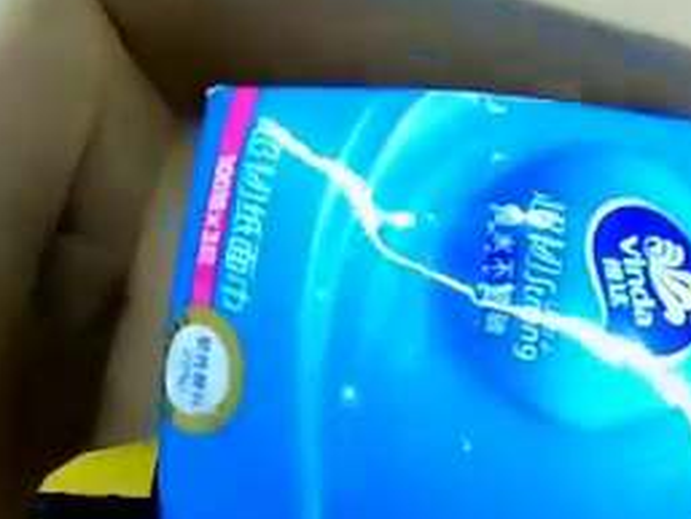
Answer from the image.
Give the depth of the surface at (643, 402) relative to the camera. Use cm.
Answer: 6 cm
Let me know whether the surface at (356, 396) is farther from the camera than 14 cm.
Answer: no
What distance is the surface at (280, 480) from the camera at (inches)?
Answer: 3 in
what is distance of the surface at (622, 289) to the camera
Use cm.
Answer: 6 cm
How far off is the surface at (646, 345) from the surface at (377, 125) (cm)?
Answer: 4 cm
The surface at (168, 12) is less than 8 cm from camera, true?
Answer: no
